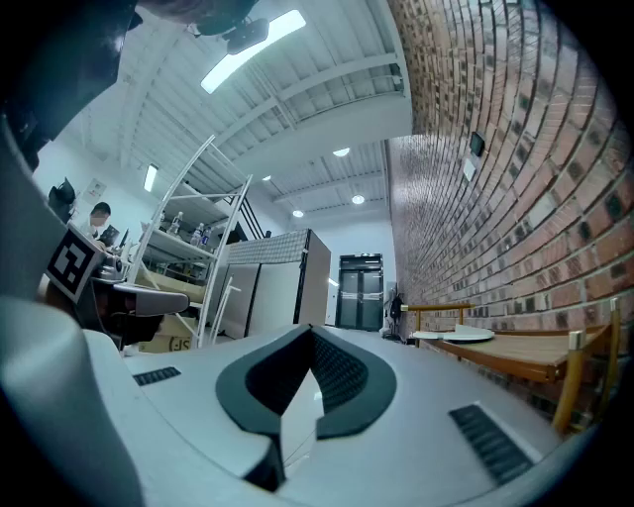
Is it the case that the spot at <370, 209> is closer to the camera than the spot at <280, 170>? No
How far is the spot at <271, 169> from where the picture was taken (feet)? 6.8 ft
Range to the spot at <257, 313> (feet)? 6.8 ft
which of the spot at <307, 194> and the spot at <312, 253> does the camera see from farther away The spot at <307, 194>
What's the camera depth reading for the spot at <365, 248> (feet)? 21.8 ft
